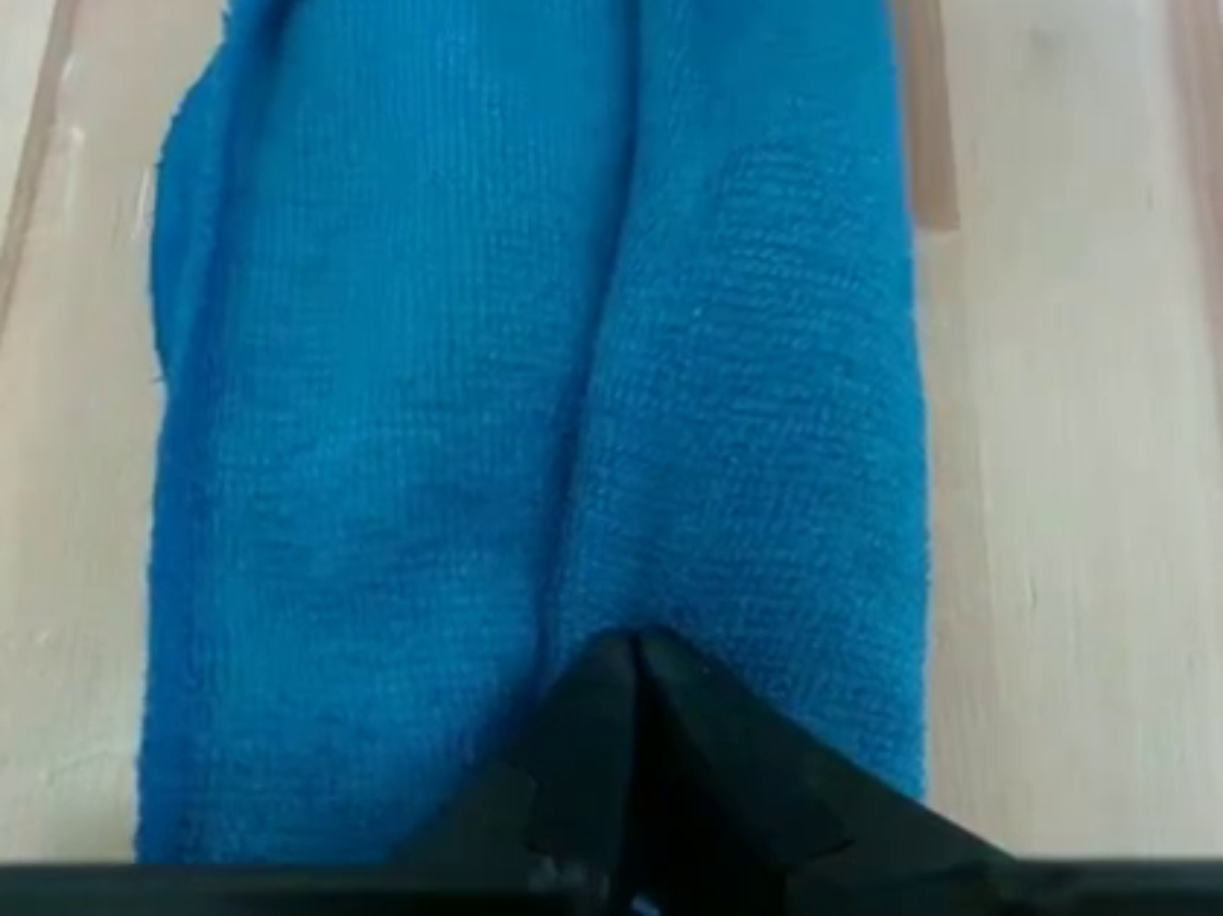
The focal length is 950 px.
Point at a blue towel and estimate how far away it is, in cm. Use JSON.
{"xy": [538, 345], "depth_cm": 10.7}
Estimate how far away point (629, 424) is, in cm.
10.4
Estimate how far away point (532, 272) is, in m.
0.108
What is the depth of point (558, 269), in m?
0.109
